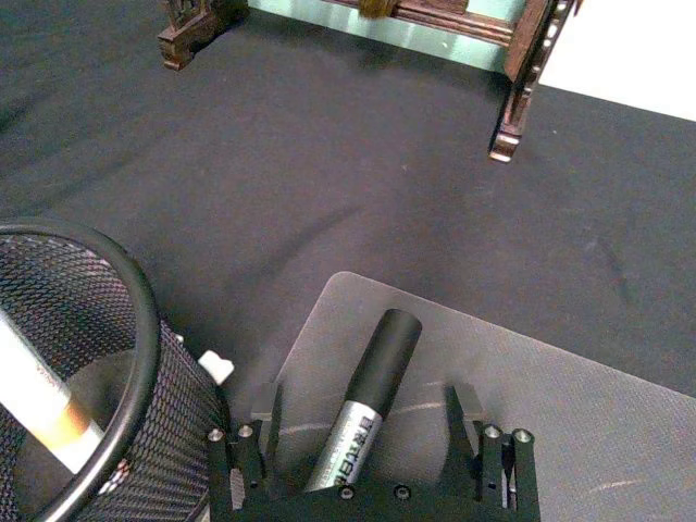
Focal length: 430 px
Q: I'd like to know the distance between the spot at pixel (653, 144) and the marker near (375, 371). Answer in centimeters. Roughly is fine. Digits only.
A: 25
Q: Compute the depth of the marker near (375, 371) in camera coordinates. Answer in centimeters. Roughly is fine. Digits only.
A: 18
Q: I'd like to know the distance between the spot at pixel (306, 468) and the spot at pixel (204, 312). Answer in centimeters. Roughly is fine. Digits only.
A: 9
Q: From where the camera stands, is the spot at pixel (653, 144) or the spot at pixel (204, 312) closer?
A: spot at pixel (204, 312)
Q: Give me the depth of the spot at pixel (221, 289). Answer in centimeters. Roughly is fine. Digits only.
A: 22
Q: Judging by depth only, is the spot at pixel (306, 468) nearer to the viewer than the spot at pixel (625, 236)? (yes/no)
A: Yes
Q: Which sits further from the lens, the spot at pixel (100, 395) or the spot at pixel (203, 289)?
A: spot at pixel (203, 289)
